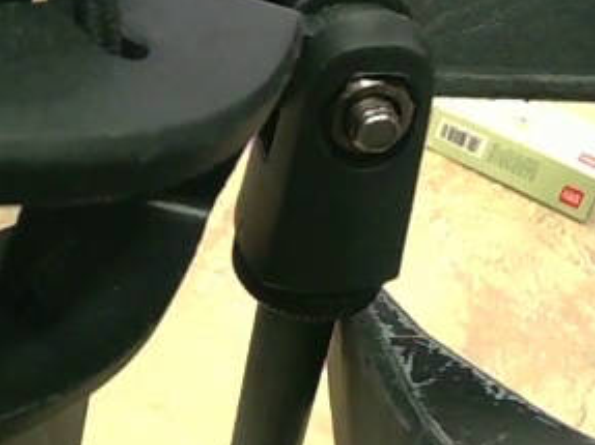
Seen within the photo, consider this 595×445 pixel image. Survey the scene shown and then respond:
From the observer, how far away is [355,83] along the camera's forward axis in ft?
0.313

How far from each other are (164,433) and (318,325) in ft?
0.912

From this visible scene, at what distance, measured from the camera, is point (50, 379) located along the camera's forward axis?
0.238 ft

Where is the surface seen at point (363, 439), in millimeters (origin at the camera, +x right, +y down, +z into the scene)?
(8, 25, 107)

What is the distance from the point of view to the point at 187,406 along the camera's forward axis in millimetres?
392

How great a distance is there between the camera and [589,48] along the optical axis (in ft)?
0.433

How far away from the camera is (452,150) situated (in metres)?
0.569

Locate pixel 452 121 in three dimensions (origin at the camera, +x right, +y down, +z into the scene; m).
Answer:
(0.097, -0.064, 0.562)

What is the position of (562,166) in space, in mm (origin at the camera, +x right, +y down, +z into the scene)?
(158, -34, 538)

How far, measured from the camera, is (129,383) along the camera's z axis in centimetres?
39.4

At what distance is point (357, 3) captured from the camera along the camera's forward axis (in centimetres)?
10.5

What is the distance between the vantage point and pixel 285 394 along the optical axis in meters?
0.124

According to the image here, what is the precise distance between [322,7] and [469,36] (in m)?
0.037

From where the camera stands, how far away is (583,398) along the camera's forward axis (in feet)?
1.454

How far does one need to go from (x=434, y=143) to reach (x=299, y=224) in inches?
18.87
